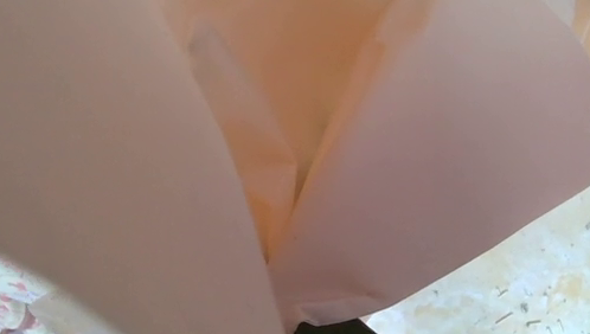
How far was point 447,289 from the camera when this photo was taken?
0.398 meters

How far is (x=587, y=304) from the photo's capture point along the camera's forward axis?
0.349 metres

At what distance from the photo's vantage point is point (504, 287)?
37.4cm

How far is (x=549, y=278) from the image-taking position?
355mm

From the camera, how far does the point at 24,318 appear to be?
0.517m

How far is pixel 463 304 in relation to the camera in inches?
15.69

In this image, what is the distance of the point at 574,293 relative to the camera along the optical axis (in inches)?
13.81

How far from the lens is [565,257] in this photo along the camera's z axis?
34.1 cm
